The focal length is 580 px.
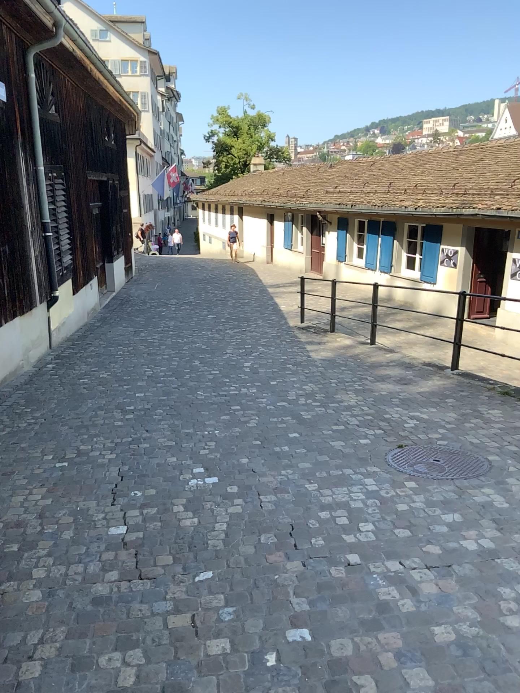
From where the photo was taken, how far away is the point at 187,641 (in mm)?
2328

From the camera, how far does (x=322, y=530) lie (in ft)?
10.5

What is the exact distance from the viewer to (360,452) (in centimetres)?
439

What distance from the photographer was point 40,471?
419 cm

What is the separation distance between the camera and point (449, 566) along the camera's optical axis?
9.17 feet

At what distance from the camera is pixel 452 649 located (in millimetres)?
2229

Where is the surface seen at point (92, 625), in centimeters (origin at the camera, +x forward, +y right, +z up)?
(245, -72, -119)

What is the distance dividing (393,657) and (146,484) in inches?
84.3

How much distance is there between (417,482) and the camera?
12.5 ft

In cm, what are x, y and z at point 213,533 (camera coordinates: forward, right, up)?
(321, -26, -105)

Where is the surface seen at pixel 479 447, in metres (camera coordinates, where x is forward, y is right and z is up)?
(4.39, 1.66, -0.78)

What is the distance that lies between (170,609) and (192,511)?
950 mm

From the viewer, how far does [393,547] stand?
3.00 metres

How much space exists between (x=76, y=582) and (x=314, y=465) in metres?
1.89

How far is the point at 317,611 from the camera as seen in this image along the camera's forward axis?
8.14 feet
